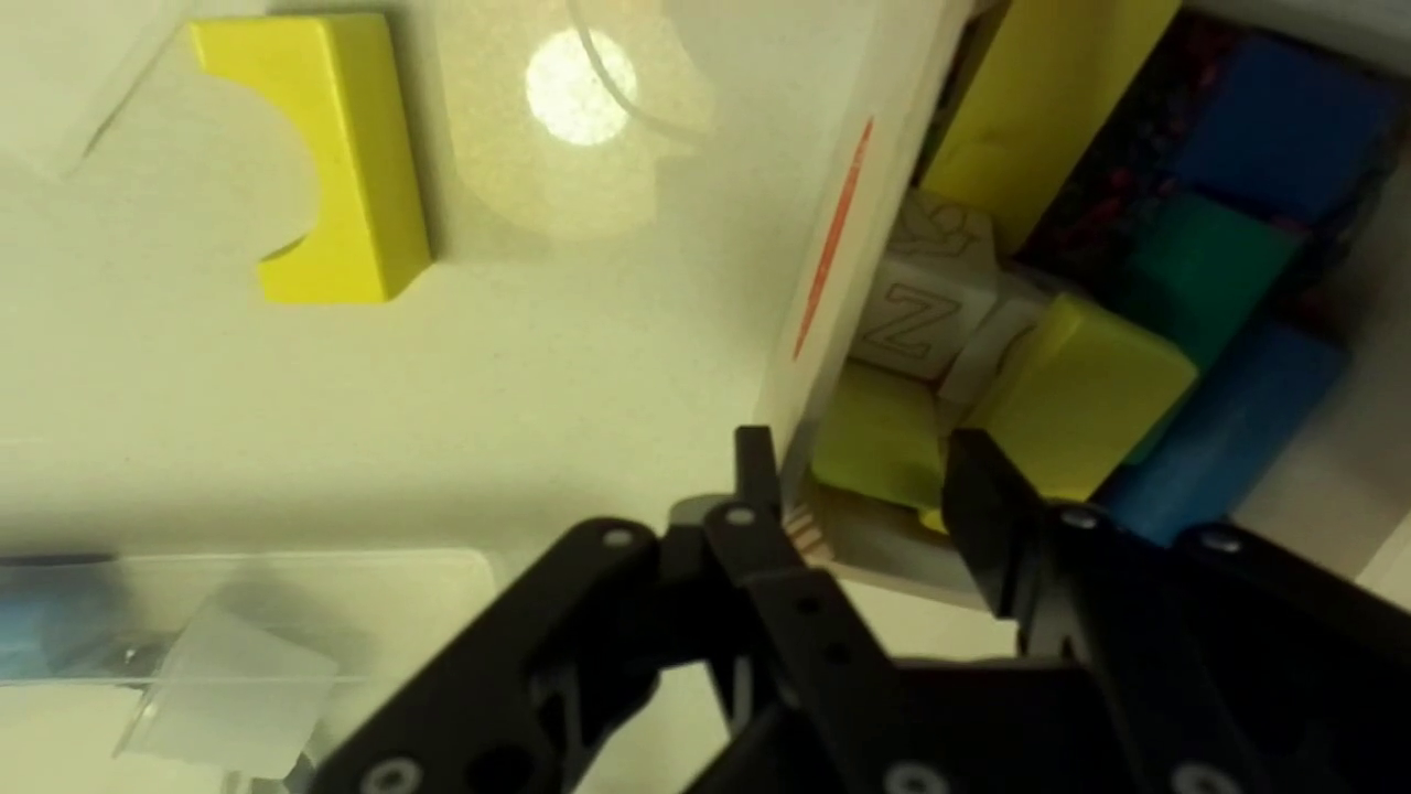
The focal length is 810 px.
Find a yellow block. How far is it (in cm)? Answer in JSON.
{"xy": [878, 441], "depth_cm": 17.6}
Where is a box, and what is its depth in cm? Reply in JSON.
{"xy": [891, 143], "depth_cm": 13.5}
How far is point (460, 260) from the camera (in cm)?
21.3
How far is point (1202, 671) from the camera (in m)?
0.09
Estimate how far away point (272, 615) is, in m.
0.27
